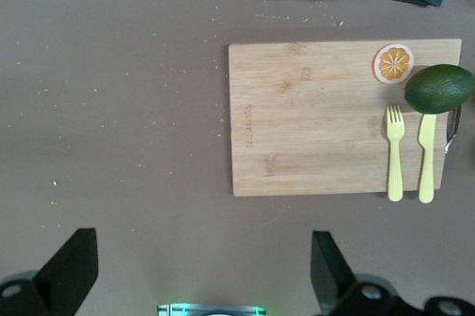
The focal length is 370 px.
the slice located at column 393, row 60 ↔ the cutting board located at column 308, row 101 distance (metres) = 0.131
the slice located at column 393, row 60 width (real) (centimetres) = 5.6
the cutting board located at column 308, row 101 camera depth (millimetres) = 530
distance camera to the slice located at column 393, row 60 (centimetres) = 50.9
